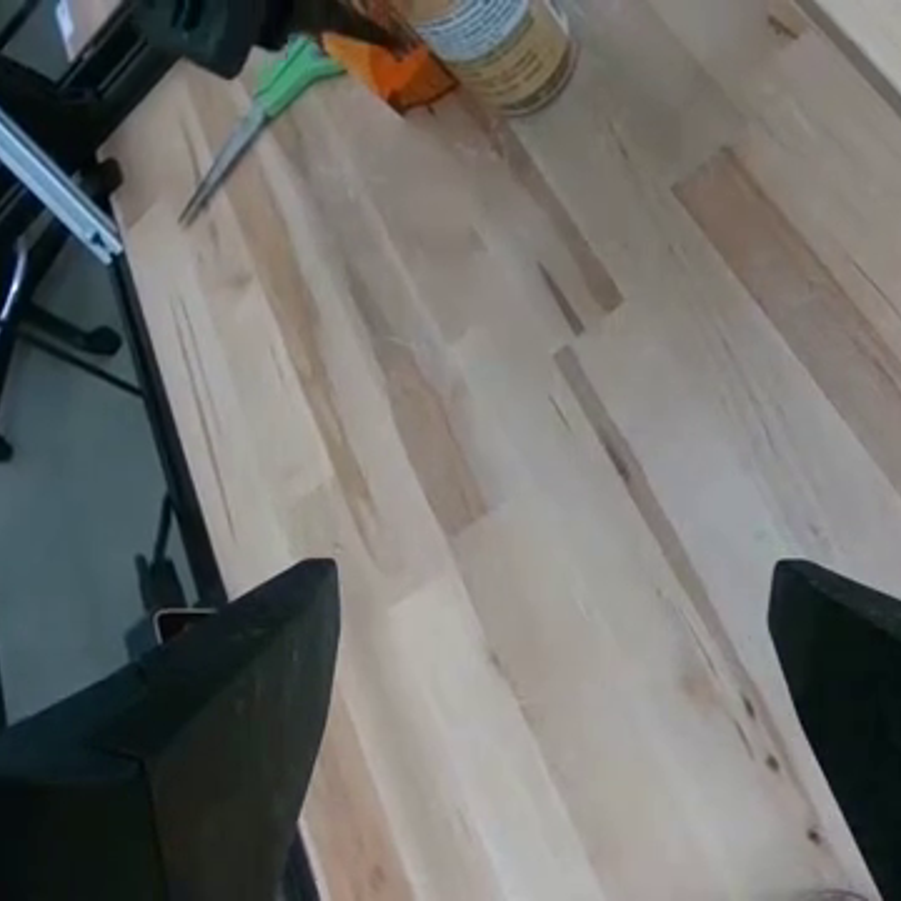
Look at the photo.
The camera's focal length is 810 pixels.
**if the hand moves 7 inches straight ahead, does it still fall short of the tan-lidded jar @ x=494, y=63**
Yes.

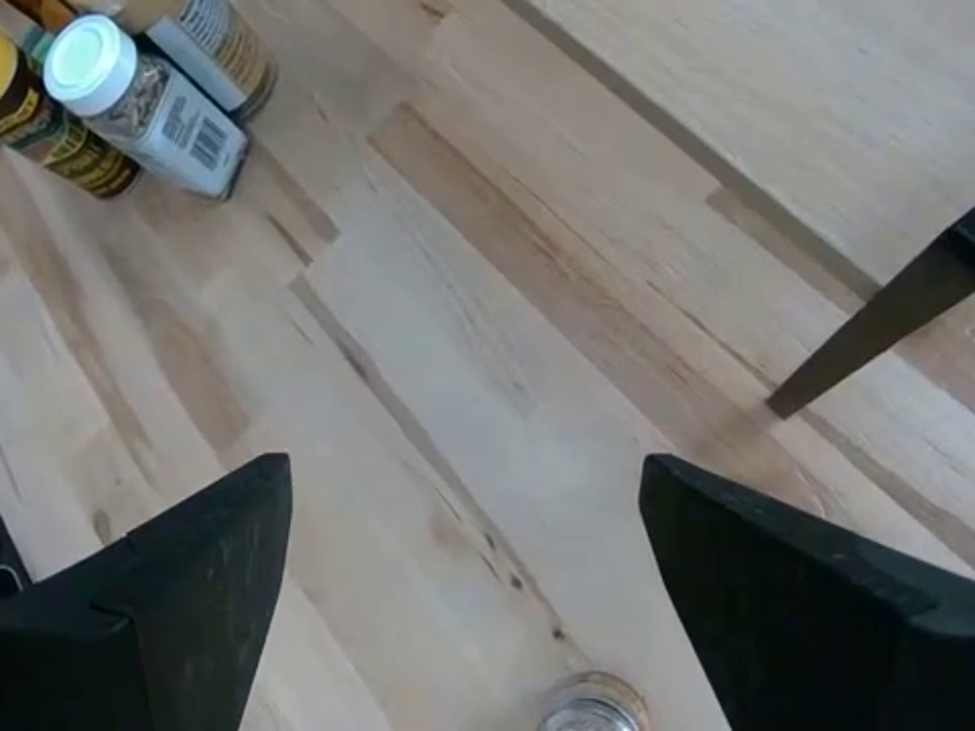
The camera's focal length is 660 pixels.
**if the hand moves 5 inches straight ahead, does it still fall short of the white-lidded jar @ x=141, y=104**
Yes.

